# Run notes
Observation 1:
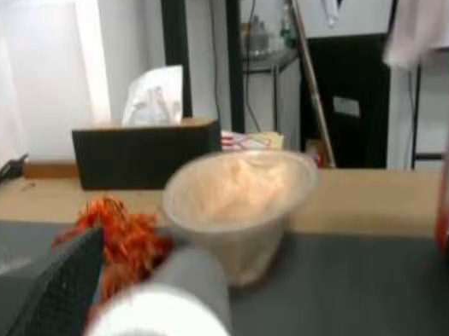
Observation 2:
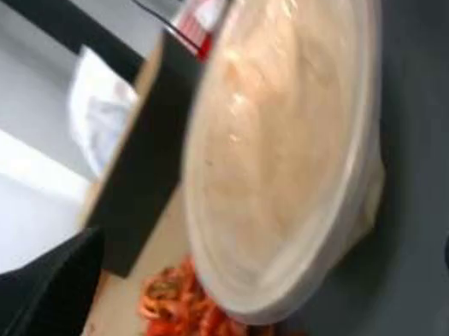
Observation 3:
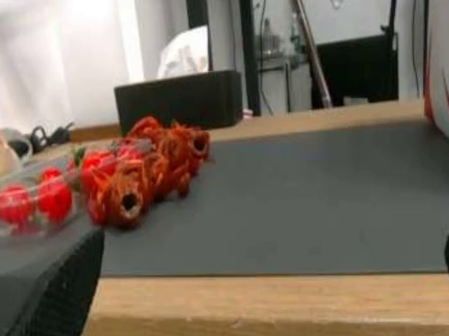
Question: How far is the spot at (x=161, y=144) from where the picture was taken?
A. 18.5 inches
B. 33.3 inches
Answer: A

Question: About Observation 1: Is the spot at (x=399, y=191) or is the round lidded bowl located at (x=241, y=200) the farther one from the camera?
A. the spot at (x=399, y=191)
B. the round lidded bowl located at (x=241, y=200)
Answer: A

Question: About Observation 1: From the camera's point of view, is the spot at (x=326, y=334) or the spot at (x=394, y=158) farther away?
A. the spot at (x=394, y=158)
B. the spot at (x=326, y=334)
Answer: A

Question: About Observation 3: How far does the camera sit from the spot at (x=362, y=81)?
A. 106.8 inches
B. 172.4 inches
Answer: A

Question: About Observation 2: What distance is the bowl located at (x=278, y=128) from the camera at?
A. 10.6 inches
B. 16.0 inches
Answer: A

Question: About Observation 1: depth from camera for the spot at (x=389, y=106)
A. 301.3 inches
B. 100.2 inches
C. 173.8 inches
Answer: B

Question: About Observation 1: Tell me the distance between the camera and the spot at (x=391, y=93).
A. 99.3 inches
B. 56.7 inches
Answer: A

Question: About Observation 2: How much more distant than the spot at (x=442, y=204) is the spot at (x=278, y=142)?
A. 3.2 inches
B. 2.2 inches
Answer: A

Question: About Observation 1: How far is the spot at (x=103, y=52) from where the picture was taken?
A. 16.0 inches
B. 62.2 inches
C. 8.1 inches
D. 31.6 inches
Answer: D

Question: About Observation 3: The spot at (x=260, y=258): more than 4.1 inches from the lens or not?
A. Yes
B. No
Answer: A

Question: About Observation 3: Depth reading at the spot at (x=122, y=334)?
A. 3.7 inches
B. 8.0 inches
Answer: B

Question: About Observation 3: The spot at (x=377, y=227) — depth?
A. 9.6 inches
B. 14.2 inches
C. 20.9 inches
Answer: A

